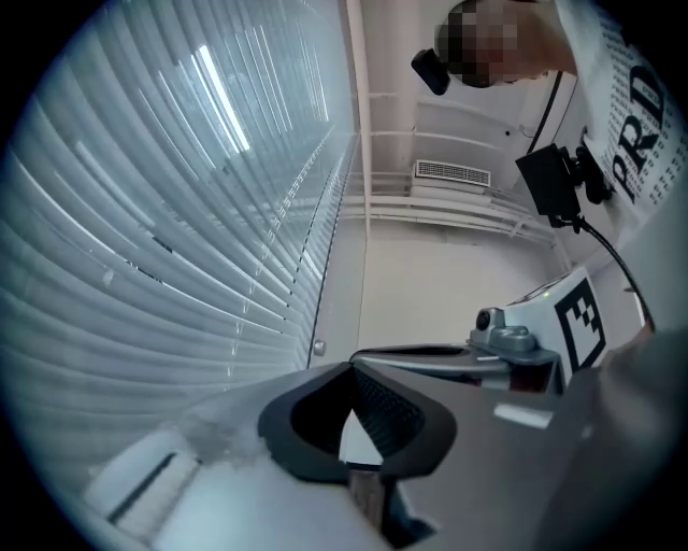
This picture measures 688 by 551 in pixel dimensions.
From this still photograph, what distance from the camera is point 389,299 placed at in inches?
76.16

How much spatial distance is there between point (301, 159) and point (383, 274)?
6.190ft

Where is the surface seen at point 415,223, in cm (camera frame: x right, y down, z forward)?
(112.7, -86.1, 247.5)

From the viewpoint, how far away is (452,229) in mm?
2368

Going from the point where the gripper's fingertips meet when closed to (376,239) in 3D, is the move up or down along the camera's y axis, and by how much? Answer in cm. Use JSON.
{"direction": "up", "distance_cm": 59.8}

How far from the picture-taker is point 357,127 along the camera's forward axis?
0.90 m

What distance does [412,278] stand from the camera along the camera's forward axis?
2040 mm

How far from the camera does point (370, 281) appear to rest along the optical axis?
6.769 feet

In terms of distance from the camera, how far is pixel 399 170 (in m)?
2.15

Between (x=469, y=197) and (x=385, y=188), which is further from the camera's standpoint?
(x=385, y=188)

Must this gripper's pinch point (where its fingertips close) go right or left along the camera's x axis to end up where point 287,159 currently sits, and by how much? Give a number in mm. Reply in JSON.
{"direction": "left", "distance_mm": 124}

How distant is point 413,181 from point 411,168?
0.51m

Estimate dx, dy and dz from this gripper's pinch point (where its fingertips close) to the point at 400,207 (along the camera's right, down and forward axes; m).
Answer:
(0.705, -0.966, 1.892)

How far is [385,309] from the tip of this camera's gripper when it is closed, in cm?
186.3

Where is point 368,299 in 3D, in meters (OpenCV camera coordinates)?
(0.262, 0.293, 1.953)

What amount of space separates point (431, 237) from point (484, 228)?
0.84 metres

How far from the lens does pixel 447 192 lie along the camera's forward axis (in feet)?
5.83

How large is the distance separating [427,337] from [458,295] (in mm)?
724

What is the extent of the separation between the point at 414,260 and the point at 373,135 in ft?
5.90

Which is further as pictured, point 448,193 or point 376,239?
point 376,239

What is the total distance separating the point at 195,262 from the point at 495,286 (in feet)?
9.47

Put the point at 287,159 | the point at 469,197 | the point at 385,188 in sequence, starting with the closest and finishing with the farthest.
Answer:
the point at 287,159 < the point at 469,197 < the point at 385,188

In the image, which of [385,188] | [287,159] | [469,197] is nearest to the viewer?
[287,159]

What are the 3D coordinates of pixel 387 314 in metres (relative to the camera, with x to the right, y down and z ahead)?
(0.482, 0.461, 1.853)

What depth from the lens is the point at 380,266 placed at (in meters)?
2.15

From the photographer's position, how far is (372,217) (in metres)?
2.12
